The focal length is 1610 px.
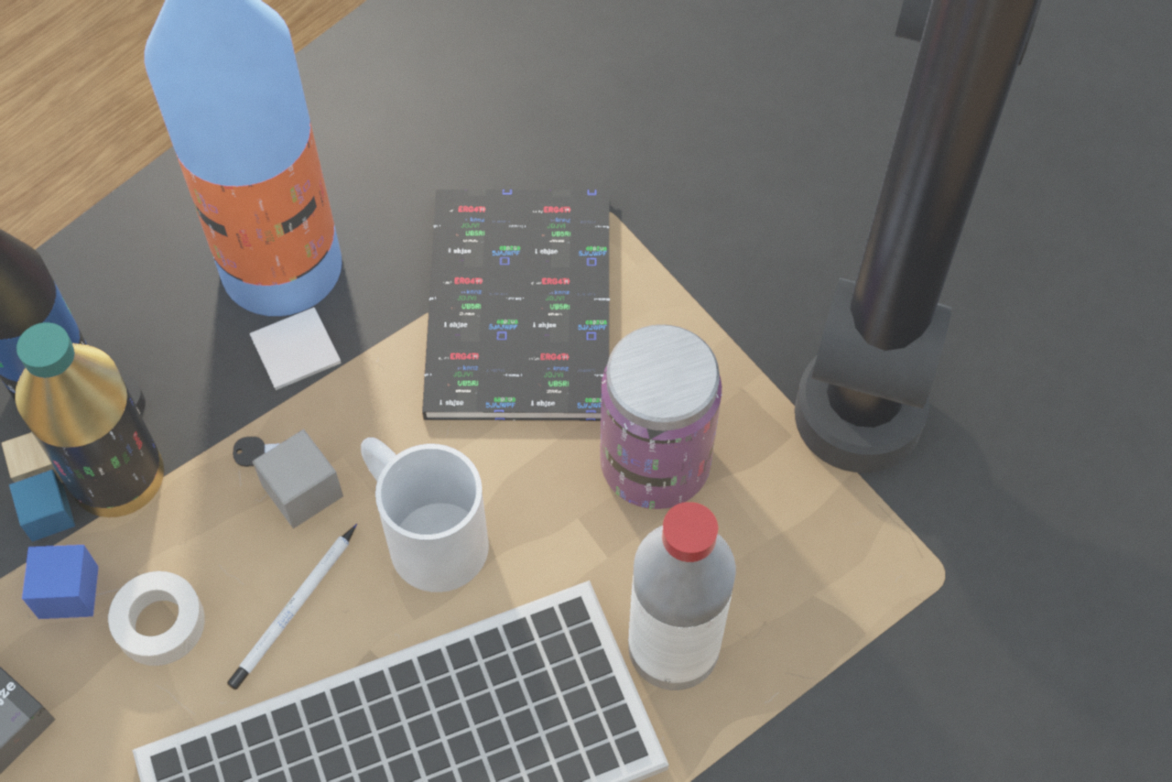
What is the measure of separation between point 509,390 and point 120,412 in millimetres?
262

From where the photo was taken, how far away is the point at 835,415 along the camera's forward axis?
1.073 m

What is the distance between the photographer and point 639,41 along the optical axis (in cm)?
127.8

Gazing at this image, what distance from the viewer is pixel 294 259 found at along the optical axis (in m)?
1.100

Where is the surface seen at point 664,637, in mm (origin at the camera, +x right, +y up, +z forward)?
(46, -144, 940)

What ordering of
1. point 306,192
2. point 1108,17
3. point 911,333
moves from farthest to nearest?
point 1108,17 → point 306,192 → point 911,333

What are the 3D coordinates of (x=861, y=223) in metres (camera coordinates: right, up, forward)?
(0.204, 0.124, 1.192)

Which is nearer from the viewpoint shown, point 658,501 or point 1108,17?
point 658,501

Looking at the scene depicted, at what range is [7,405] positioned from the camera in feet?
3.662

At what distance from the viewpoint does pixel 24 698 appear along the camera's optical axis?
98.5 cm

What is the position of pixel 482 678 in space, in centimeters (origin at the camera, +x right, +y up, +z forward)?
(-6.4, -17.9, 100.2)

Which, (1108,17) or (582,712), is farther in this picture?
(1108,17)

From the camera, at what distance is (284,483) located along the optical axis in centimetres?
104.3

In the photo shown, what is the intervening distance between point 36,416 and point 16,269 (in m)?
0.091

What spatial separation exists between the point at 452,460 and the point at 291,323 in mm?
203

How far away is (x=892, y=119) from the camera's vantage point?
1.240 meters

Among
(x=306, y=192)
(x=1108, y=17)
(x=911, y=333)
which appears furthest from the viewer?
(x=1108, y=17)

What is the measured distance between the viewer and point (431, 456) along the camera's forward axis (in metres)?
1.015

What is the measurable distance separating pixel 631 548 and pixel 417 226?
301 millimetres

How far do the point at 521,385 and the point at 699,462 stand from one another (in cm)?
14.8

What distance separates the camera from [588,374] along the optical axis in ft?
3.655

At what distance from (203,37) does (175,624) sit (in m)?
0.365

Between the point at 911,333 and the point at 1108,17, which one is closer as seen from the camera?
the point at 911,333
